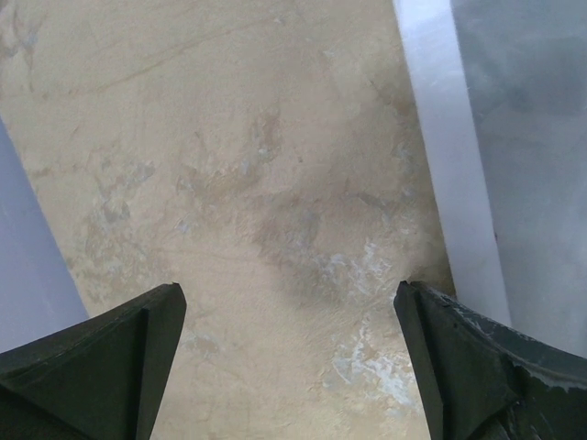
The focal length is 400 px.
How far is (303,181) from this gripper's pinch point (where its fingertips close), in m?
0.045

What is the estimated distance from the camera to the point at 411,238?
0.475 feet

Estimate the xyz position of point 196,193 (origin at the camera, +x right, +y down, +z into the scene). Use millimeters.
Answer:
(-47, -13, 196)

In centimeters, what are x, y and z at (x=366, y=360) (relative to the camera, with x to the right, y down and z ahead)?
(3.3, 6.3, 17.4)

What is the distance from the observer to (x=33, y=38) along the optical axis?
22.4 cm

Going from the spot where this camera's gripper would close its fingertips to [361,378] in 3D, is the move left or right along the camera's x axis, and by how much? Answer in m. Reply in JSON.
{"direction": "right", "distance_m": 0.031}

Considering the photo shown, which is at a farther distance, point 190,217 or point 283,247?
point 190,217

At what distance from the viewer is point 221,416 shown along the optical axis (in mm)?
244

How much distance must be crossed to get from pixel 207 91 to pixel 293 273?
0.089m

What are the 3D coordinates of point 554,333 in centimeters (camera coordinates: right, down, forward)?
(8.8, 3.8, 12.7)

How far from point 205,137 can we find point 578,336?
0.164 metres

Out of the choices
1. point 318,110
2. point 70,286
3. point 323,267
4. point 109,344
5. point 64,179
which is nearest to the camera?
point 109,344

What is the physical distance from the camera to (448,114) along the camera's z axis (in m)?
0.123

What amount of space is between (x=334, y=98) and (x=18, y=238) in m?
0.269

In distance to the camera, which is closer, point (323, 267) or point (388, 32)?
point (388, 32)

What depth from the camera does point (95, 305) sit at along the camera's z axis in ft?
0.916

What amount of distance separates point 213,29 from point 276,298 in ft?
0.397

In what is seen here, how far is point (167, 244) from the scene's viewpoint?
0.219 m

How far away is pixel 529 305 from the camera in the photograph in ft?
0.419

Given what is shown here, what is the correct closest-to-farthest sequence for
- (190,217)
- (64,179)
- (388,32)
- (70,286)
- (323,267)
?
(388,32)
(323,267)
(190,217)
(64,179)
(70,286)

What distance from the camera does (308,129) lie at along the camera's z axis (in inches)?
6.05

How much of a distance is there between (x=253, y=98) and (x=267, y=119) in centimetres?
1.0

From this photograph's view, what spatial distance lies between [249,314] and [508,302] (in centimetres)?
12.2

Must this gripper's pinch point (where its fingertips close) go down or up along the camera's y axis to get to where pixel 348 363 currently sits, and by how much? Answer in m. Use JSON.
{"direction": "down", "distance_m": 0.040}

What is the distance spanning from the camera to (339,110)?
5.70 inches

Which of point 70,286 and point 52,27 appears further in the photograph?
point 70,286

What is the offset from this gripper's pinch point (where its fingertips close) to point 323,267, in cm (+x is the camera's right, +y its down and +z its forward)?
(1.3, -0.6, 2.2)
